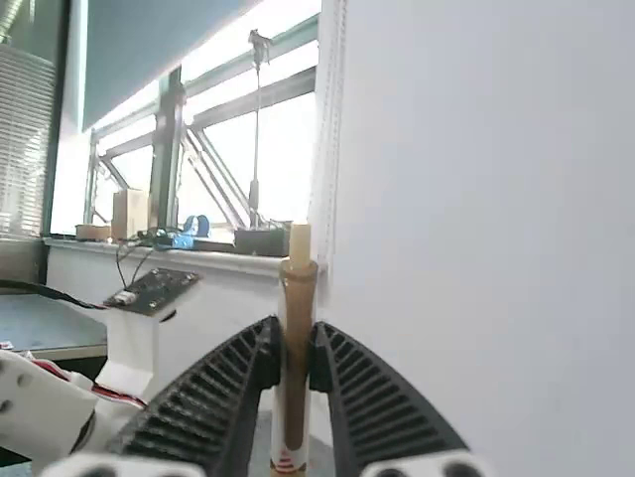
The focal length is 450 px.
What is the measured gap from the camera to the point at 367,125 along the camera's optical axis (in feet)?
2.390

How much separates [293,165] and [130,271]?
608 millimetres

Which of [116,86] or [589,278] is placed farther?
[116,86]

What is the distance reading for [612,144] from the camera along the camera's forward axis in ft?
1.566

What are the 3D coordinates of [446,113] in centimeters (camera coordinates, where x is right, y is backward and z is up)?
(16.7, -62.6, 17.5)

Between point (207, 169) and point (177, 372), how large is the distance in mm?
802

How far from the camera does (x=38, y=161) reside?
232.9 cm

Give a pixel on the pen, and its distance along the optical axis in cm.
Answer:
(297, 298), 11.6 cm

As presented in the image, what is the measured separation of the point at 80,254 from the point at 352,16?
5.007 ft

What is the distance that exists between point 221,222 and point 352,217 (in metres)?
0.926

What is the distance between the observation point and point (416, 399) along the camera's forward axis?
0.092m

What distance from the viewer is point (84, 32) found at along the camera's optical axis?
227.5cm

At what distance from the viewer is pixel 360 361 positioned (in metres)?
0.105

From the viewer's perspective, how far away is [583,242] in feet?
1.587

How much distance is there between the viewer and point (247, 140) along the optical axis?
57.63 inches

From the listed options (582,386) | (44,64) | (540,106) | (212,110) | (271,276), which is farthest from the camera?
(44,64)

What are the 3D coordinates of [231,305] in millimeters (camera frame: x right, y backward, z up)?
(-204, -951, -142)

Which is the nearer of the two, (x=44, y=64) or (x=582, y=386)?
(x=582, y=386)
